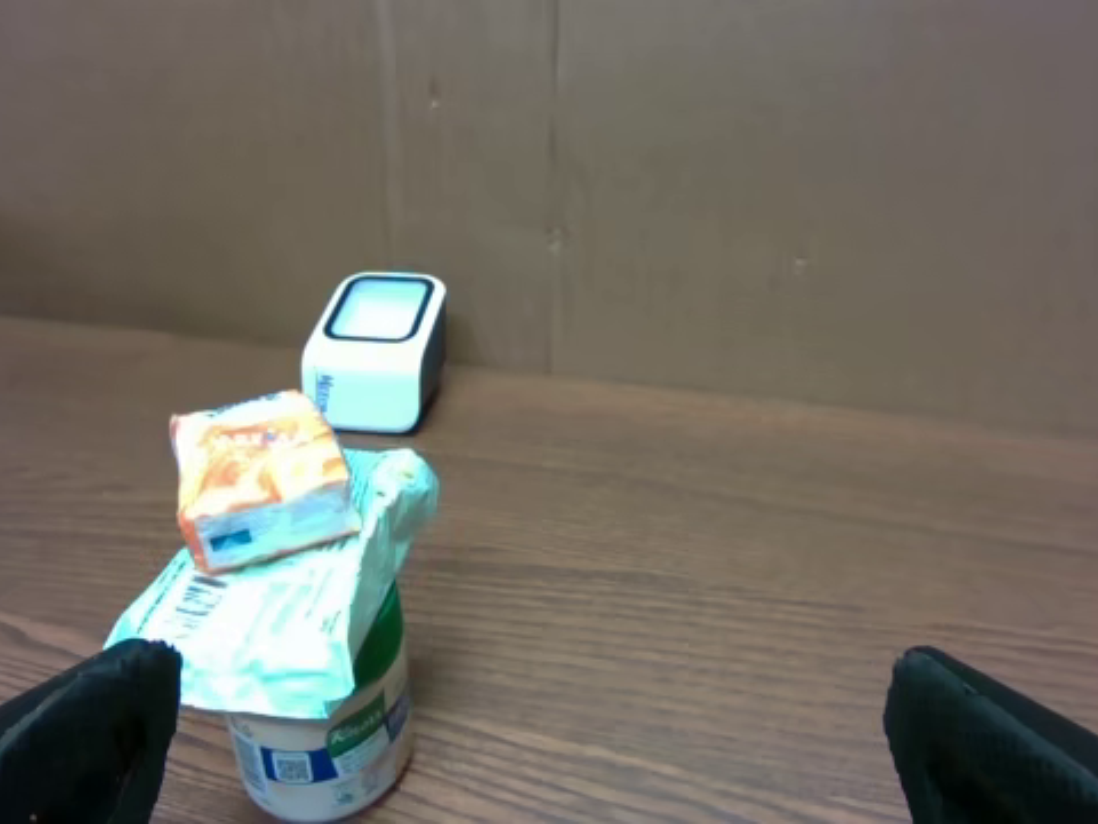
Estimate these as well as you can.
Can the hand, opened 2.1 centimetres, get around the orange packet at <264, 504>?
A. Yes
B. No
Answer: B
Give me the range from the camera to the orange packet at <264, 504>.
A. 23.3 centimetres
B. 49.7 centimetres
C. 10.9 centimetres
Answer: A
